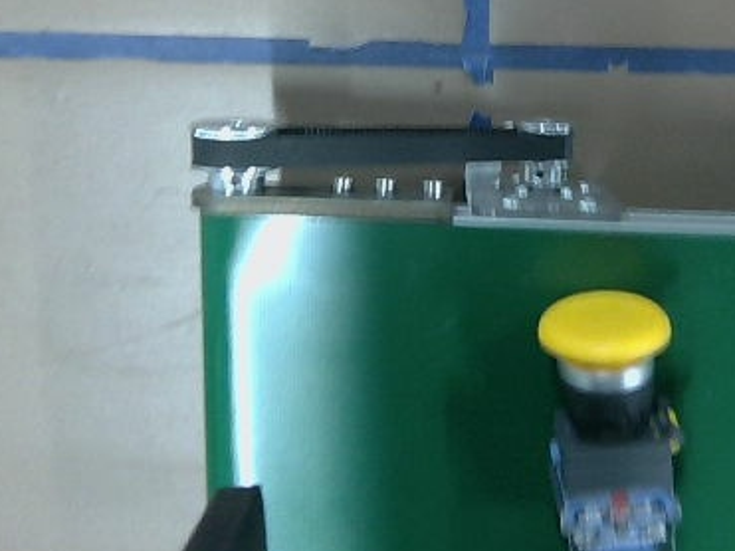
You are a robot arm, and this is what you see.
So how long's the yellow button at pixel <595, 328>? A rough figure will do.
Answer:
Judging from the image, the yellow button at pixel <595, 328> is about 40 millimetres long.
